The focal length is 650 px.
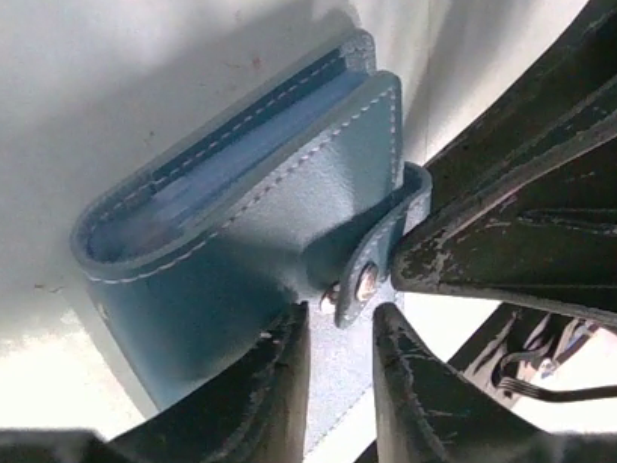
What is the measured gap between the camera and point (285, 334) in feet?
0.395

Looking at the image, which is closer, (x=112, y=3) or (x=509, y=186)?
(x=112, y=3)

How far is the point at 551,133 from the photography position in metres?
0.138

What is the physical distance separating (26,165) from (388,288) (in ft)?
0.317

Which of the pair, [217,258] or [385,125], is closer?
[217,258]

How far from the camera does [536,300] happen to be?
0.156 meters

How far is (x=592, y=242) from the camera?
0.150 m

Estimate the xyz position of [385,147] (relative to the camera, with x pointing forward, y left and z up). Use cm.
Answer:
(14.4, -1.7, 1.9)

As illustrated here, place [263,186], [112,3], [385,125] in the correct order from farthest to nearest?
1. [385,125]
2. [263,186]
3. [112,3]

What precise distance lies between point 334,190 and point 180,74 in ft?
0.133

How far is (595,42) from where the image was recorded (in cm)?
15.6

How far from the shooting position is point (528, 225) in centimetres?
14.9

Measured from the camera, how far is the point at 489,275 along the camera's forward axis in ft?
0.520

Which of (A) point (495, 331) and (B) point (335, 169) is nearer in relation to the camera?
(B) point (335, 169)

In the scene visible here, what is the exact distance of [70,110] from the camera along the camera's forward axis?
4.05 inches

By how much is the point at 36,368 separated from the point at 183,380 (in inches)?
1.05

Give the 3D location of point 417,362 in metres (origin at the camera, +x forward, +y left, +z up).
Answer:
(0.104, -0.018, -0.021)

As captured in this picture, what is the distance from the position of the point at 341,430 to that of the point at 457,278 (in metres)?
0.106

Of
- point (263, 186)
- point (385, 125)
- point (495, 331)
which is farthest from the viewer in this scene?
point (495, 331)

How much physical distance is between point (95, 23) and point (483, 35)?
0.396ft

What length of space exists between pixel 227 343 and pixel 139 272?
1.24 inches

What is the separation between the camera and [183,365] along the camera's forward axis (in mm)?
126

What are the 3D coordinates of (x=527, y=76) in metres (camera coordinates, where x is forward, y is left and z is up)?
(0.169, -0.058, 0.041)
